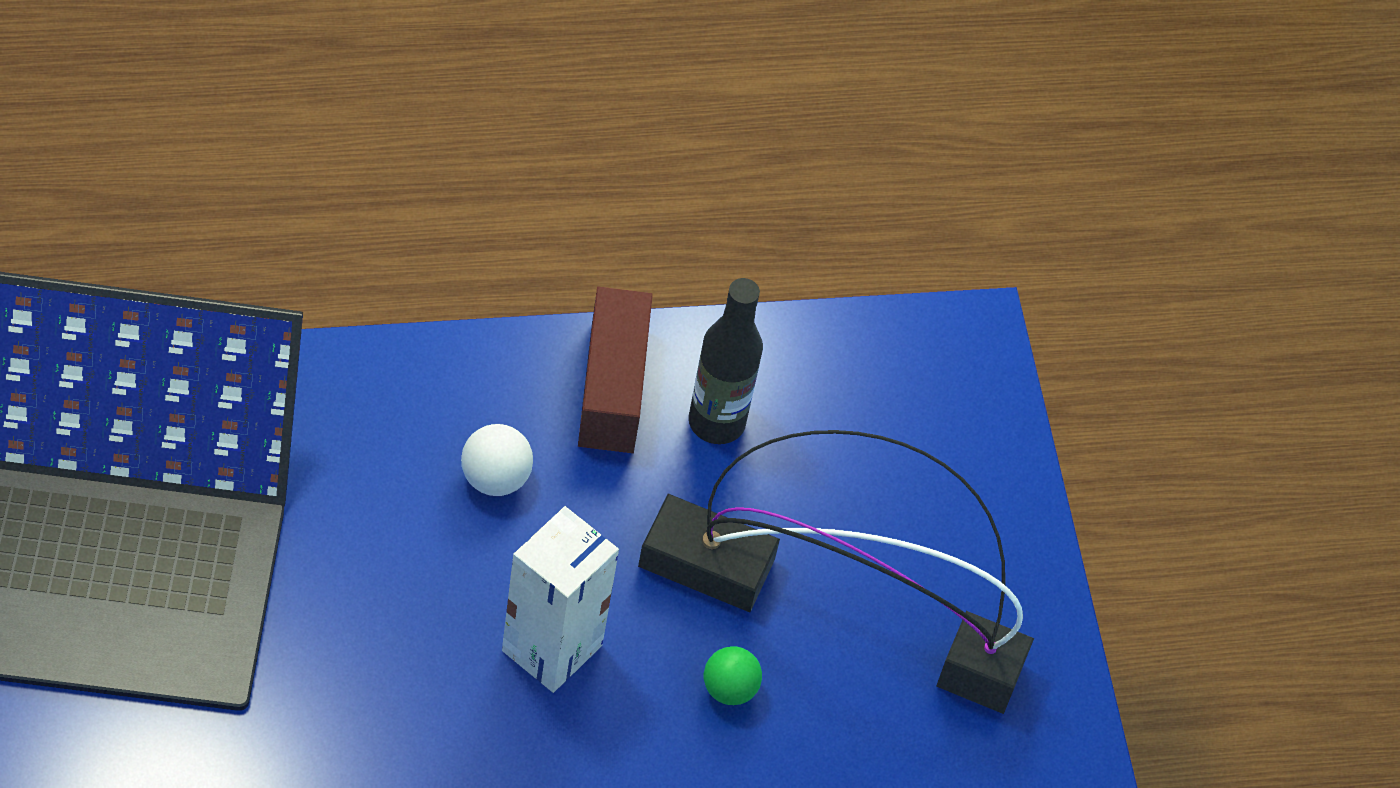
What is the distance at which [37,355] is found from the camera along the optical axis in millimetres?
3116

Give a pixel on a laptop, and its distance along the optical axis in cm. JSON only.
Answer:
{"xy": [140, 487], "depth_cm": 317.6}

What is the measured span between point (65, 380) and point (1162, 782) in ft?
4.955

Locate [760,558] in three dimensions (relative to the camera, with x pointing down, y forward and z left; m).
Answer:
(0.162, 3.171, -0.060)

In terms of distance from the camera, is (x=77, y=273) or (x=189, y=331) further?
(x=77, y=273)

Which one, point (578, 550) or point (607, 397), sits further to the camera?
point (607, 397)

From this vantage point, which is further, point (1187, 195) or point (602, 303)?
point (1187, 195)

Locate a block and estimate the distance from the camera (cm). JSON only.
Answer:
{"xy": [615, 370], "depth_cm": 324.4}

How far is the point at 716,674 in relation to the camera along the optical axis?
309.1cm

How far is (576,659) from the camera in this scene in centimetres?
310.6

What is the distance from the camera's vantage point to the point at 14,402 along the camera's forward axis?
10.297ft

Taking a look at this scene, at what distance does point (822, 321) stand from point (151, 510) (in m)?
0.732

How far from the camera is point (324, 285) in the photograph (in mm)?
4200

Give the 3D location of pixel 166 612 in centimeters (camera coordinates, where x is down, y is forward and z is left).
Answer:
(21.1, 310.3, 51.4)

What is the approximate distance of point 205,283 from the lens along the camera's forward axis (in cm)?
418.1

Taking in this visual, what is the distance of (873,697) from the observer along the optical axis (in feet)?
10.336

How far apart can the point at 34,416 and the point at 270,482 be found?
238mm

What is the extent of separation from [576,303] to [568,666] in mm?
1192

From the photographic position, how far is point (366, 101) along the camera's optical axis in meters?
4.374
